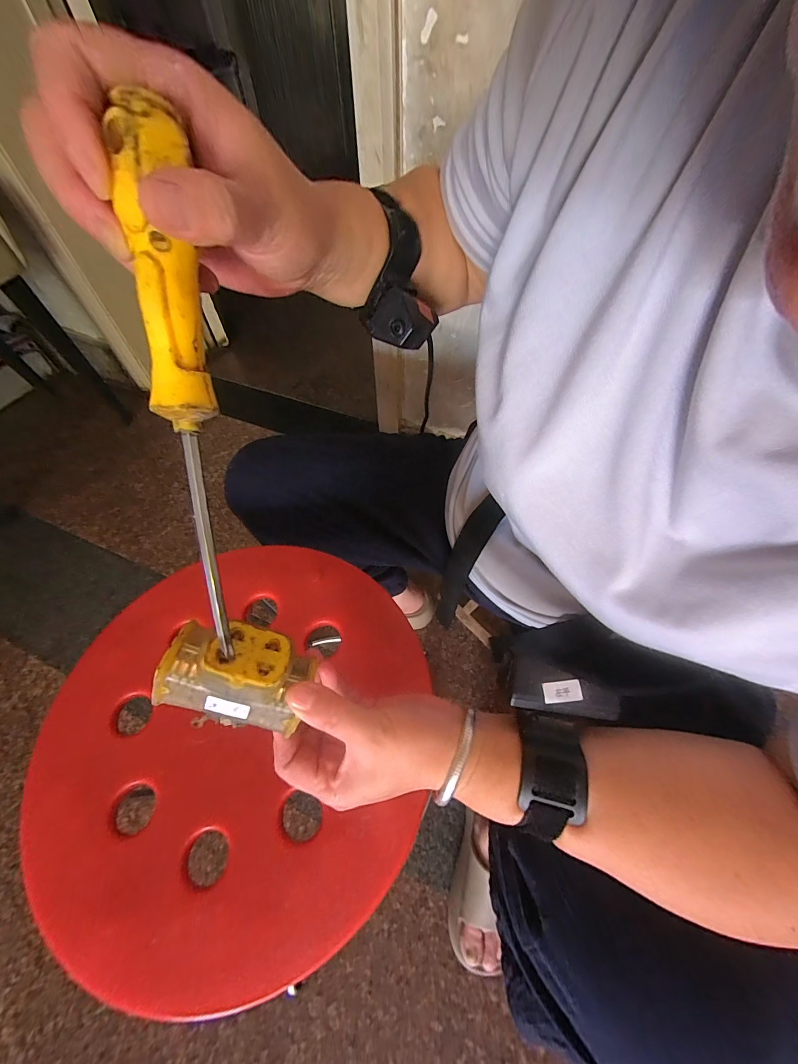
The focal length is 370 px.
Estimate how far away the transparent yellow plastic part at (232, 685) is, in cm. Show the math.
Endpoints: (170, 644), (311, 678)
True span: about 8.3 cm
Span in pixels = sqrt((311 - 170)^2 + (678 - 644)^2) = 145 px
Depth = focal length * true span / span in pixels = 370 * 8.3 / 145 = 21.2 cm
